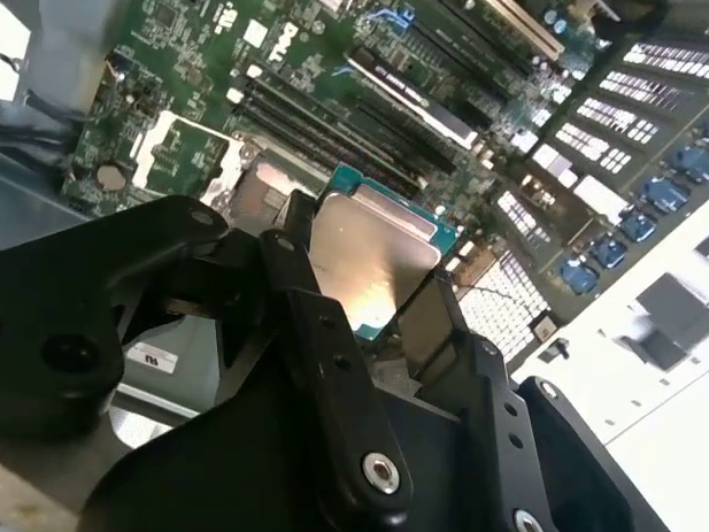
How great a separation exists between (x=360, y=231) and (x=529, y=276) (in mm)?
207

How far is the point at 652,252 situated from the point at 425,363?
16.0cm

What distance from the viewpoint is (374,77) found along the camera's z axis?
25.0 cm

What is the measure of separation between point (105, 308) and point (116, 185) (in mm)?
316

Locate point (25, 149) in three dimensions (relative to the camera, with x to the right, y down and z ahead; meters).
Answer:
(-0.255, -0.090, 0.347)

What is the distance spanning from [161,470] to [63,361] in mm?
22

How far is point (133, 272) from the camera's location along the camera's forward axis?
0.267 ft

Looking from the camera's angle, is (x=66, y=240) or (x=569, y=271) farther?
(x=569, y=271)

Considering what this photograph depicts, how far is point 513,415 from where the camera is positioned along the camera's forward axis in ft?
0.299

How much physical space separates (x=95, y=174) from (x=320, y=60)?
0.191 m

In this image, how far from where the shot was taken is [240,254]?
0.108 m

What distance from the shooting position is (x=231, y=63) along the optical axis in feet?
1.012

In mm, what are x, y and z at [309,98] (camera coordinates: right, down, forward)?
(-32, -119, 321)

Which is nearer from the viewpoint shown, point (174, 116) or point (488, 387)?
point (488, 387)

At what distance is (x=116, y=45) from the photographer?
300 mm

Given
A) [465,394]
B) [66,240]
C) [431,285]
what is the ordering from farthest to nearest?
[431,285] > [465,394] > [66,240]

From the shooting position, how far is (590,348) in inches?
19.26

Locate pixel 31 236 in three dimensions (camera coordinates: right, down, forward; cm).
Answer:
(-22.3, -2.1, 31.0)

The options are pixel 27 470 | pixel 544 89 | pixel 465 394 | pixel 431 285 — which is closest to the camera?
pixel 27 470

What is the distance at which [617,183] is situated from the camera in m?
0.255

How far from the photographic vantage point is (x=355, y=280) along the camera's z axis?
148mm

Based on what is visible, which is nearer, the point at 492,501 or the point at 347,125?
the point at 492,501

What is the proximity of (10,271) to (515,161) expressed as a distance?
343mm
